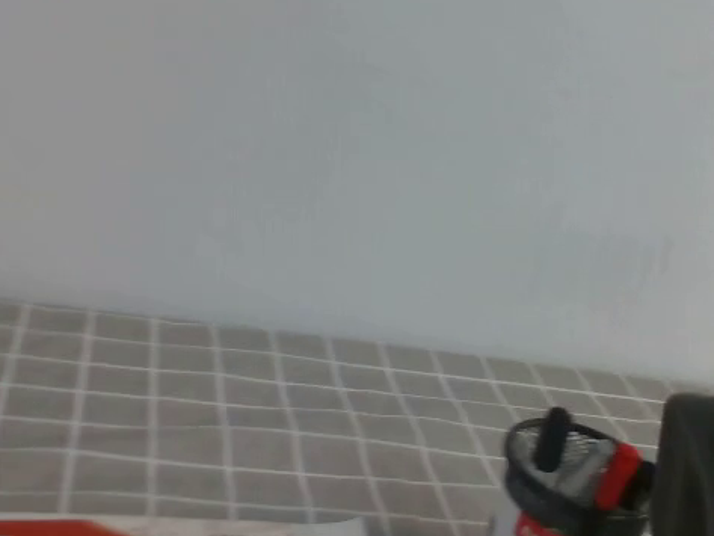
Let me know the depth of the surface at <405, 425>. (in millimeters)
703mm

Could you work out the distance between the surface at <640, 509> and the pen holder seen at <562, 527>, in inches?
1.6in

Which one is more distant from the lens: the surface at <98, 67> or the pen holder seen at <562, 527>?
The surface at <98, 67>

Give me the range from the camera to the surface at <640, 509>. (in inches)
18.6in

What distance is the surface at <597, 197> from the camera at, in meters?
0.791m

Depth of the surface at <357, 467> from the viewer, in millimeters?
636mm

